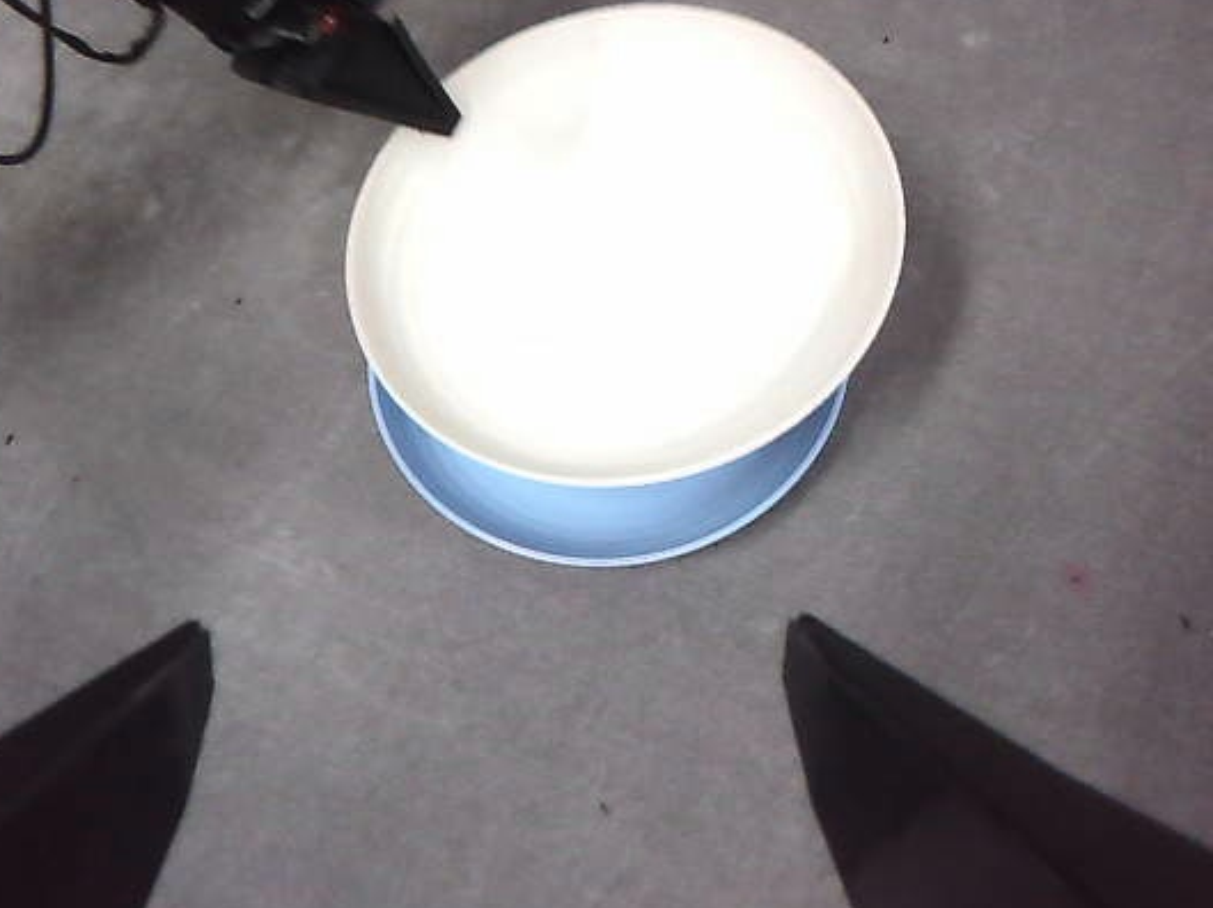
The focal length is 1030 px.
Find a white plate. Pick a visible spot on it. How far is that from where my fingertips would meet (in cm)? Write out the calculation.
Where the fingertips would meet: at (505, 653), depth ≈ 12.3 cm
White plate: at (629, 235), depth ≈ 42.0 cm
Ahead = object depth - fingertip depth = 42.0 - 12.3 = 29.7 cm
Right of the fingertips ≈ 5.3 cm
Down from the fingertips ≈ -9.9 cm
Total distance = √(ahead² + right² + down²) = √(29.7² + 5.3² + (-9.9)²) = 31.8 cm
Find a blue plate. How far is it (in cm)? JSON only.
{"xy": [604, 510], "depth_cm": 41.5}
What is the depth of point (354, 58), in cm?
40.0
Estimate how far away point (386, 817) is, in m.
0.382
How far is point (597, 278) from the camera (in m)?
0.418
